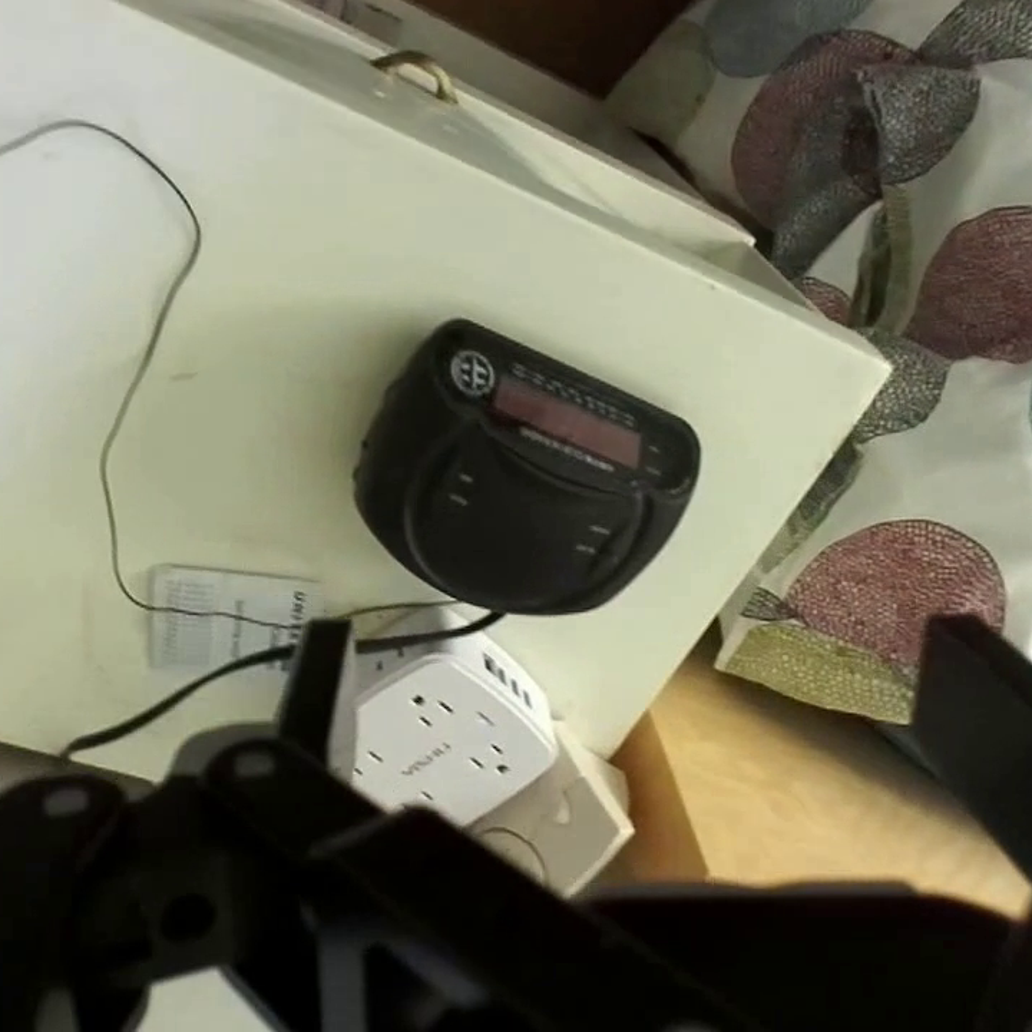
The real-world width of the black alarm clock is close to 13.4 centimetres.
